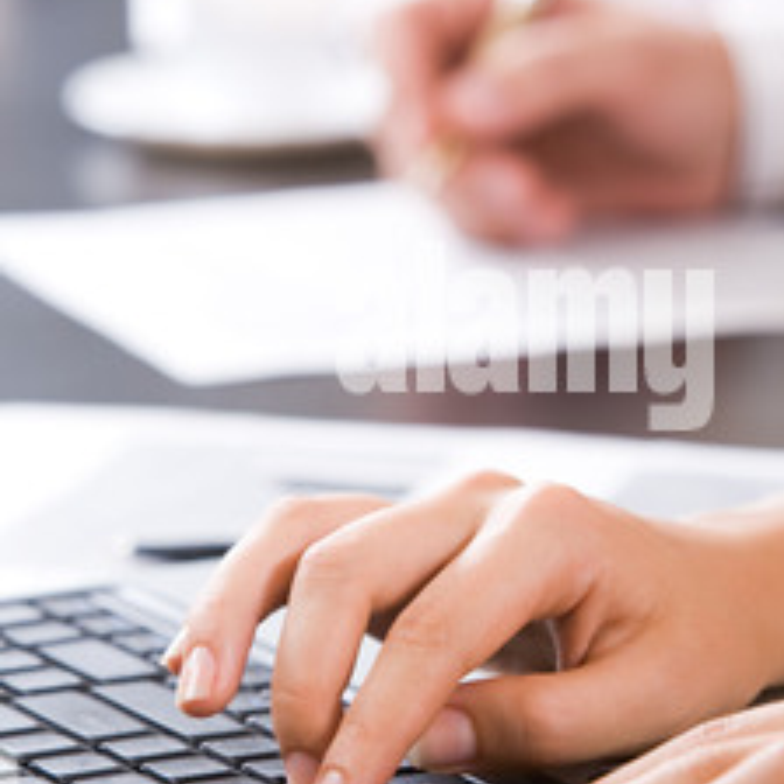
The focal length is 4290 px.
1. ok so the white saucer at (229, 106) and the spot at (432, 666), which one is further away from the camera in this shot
It would be the white saucer at (229, 106).
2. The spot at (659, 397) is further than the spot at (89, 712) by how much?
About 268 millimeters further away.
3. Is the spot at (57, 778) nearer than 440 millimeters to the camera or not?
No.
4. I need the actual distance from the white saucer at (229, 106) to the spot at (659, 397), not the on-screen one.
approx 332 millimeters
